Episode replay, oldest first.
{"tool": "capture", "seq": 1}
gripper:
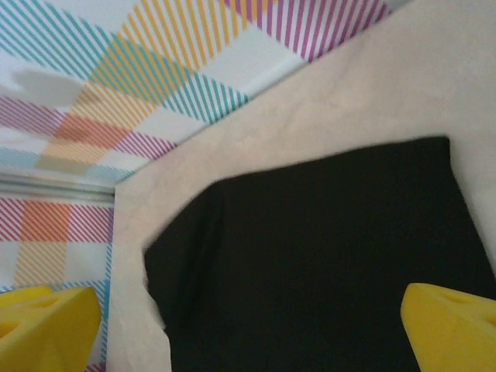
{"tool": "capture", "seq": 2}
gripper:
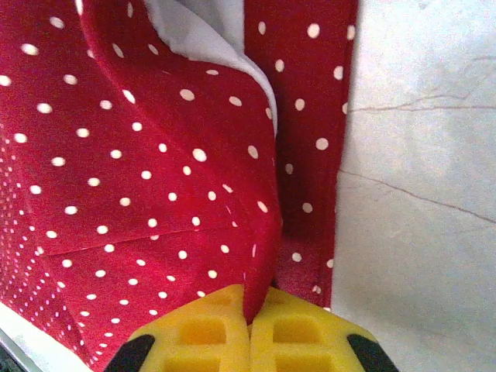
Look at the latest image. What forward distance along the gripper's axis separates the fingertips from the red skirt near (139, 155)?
about 3.4 cm
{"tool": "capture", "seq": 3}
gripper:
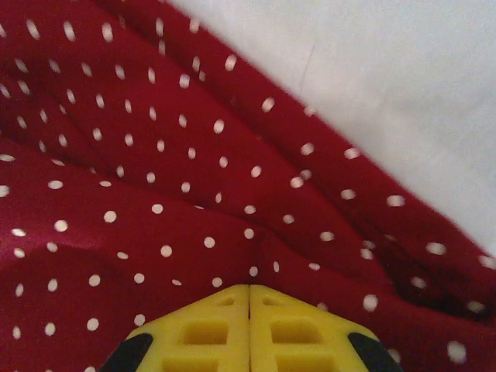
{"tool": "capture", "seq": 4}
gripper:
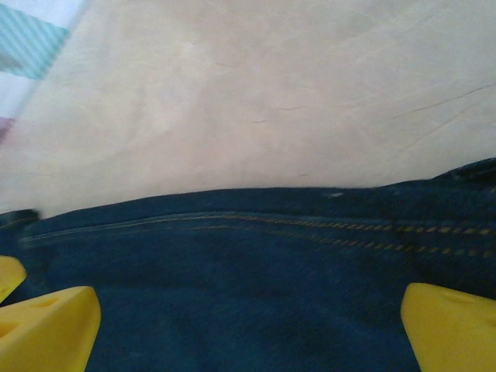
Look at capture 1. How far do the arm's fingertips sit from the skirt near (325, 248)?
about 18.8 cm
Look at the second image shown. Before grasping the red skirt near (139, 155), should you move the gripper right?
nope
